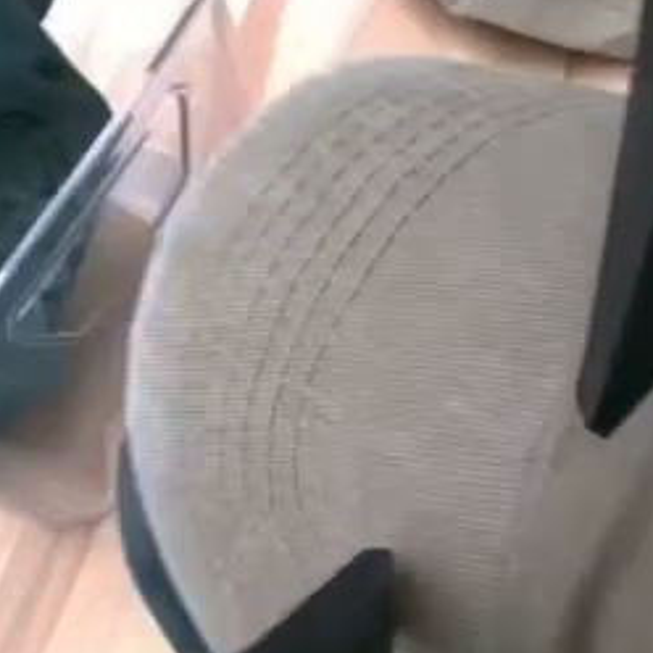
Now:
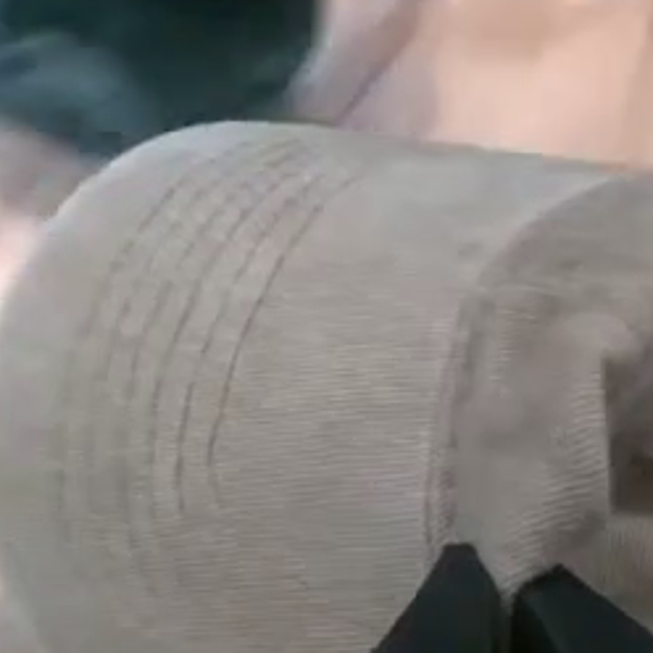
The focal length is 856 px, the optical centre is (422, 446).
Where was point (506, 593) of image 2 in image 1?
on the gripper
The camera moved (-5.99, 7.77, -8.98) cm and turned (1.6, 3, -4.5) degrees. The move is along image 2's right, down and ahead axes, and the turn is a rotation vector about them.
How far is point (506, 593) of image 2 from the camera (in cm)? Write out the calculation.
In image 1: it moves with the camera, so can't triangulate
Depth by eye ≈ 9.3 cm
